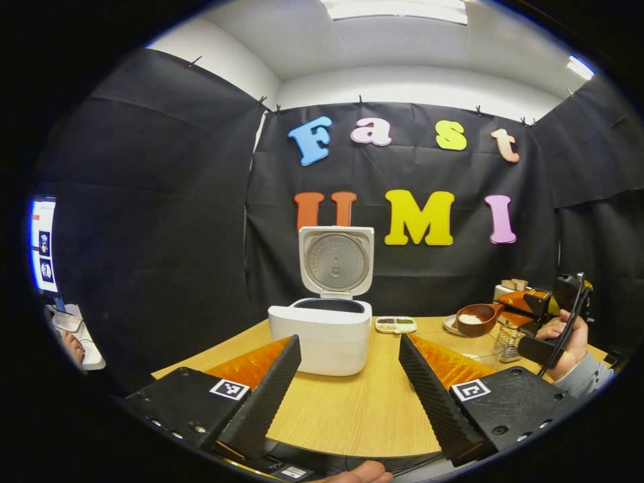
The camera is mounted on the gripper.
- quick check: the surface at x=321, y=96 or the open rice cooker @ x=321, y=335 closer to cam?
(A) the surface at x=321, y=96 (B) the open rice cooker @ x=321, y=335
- B
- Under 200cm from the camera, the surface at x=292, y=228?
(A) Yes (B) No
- A
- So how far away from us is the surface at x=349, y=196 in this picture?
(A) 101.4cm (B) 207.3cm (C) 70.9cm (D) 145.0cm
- A
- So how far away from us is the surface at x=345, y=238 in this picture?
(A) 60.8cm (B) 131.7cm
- A
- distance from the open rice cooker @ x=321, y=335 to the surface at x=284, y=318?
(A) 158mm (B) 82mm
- B
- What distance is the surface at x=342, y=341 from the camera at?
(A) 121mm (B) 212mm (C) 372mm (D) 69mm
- C
